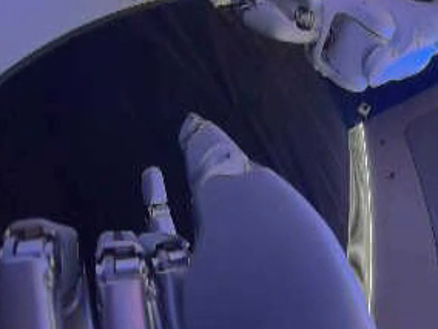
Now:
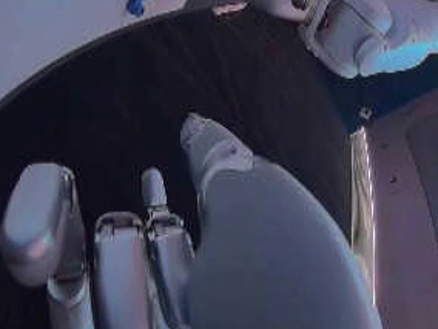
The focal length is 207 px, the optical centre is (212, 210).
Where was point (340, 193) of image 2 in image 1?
[337, 188]
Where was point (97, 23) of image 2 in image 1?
[95, 5]
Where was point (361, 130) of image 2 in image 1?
[360, 126]
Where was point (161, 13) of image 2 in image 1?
out of view
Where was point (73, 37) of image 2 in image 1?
[71, 18]
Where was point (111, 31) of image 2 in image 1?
[109, 14]
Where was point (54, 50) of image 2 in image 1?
[52, 29]
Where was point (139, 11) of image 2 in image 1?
out of view
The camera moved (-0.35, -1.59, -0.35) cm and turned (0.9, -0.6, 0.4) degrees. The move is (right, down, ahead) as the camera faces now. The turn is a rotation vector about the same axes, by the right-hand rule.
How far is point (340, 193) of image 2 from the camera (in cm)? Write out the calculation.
Match in image 1: (337, 188)
Lens distortion: too large to triangulate
Depth ≈ 152.6 cm
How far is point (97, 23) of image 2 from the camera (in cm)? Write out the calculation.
Match in image 1: (95, 5)
Lens distortion: too large to triangulate
Depth ≈ 19.8 cm
